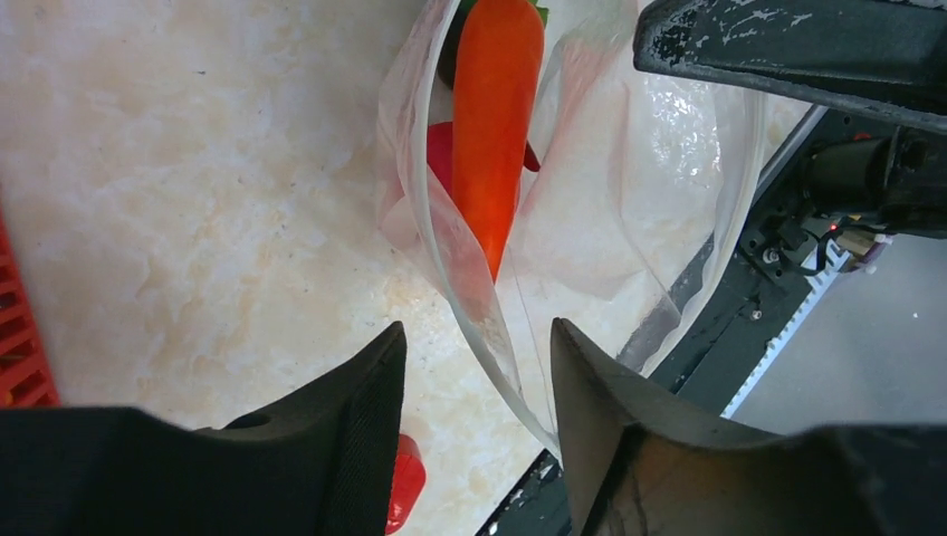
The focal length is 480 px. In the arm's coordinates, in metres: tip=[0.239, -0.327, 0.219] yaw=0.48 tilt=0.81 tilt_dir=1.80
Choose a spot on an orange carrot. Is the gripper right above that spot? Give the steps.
Orange carrot: at (501, 38)
Where the gripper would land: (408, 269)
Error right in the picture ≈ 0.033 m
Error up in the picture ≈ 0.122 m
Picture right, in the arm's axes = (cos(yaw), sin(yaw)) = (cos(0.48), sin(0.48)) = (0.887, 0.462)
Picture up, in the arm's axes = (-sin(yaw), cos(yaw)) = (-0.462, 0.887)
Move = error right * picture right + error up * picture up = 0.033 * (0.887, 0.462) + 0.122 * (-0.462, 0.887) = (-0.027, 0.123) m
Target = tip + move = (0.239, -0.327) + (-0.027, 0.123) = (0.212, -0.204) m
Length of the move = sqrt((-0.027)^2 + 0.123^2) = 0.126 m
Lined up (within 0.02 m)? 0.126 >= 0.02, so no
